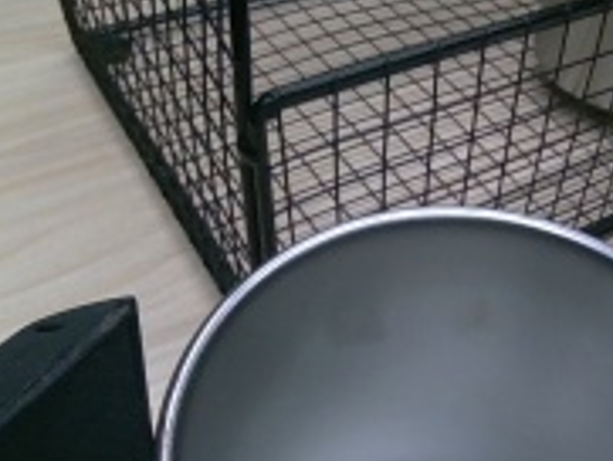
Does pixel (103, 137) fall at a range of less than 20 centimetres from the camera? nope
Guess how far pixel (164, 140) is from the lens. around 28 centimetres
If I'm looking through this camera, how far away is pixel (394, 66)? around 16 centimetres
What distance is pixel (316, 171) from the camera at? around 28 centimetres
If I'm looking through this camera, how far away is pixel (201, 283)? around 25 centimetres
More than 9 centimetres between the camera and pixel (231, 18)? yep
